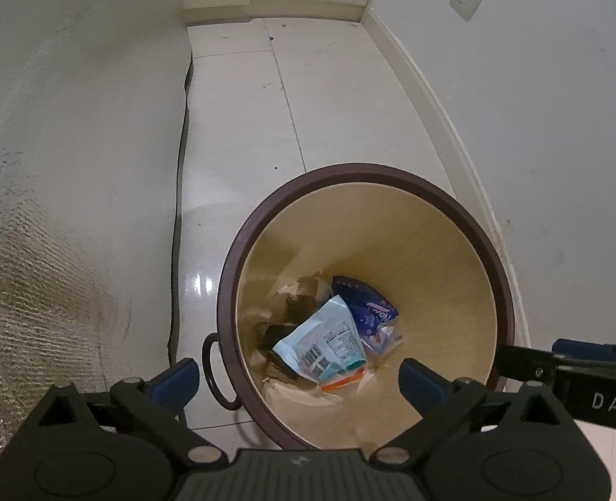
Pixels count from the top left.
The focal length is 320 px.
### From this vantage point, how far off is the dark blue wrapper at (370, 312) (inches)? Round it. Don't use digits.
sixteen inches

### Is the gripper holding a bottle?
No, it's empty

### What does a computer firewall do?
Filters network traffic

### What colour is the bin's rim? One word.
Brown

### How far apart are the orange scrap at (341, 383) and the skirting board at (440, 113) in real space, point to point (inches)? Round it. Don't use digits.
twenty-three inches

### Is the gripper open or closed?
It's open

